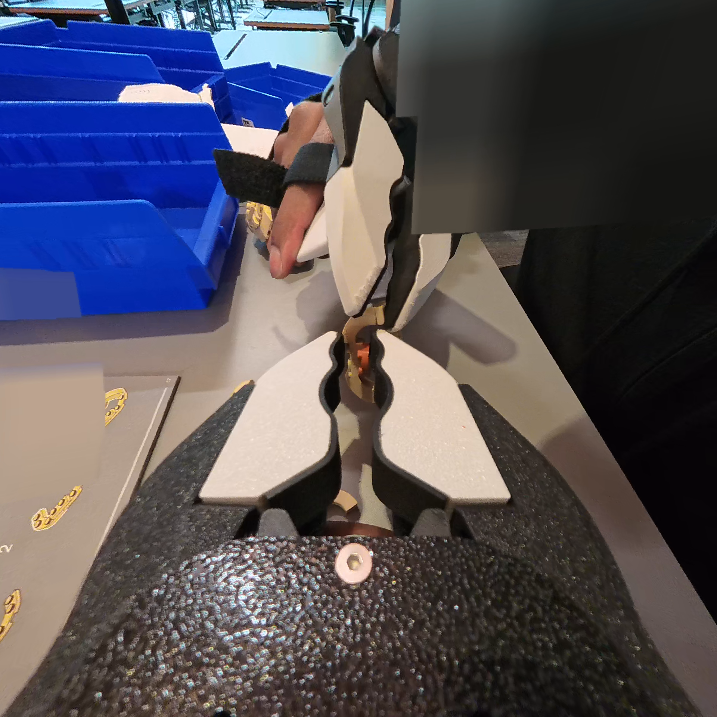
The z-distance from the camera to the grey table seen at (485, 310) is 28.3 cm.
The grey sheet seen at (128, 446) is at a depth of 19.4 cm.
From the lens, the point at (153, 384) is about 22.1 cm away.
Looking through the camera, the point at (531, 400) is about 22.6 cm away.
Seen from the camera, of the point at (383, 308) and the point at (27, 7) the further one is the point at (27, 7).
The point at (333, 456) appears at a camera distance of 7.2 cm.
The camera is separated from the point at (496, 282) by 30.9 cm.
